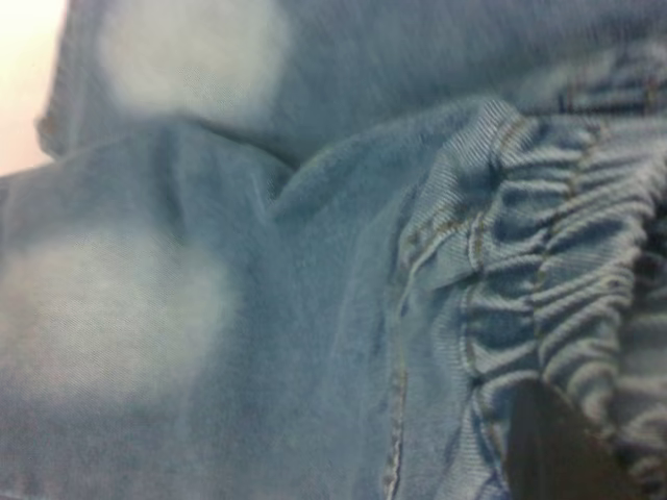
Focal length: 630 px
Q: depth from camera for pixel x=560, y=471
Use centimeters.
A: 9.1
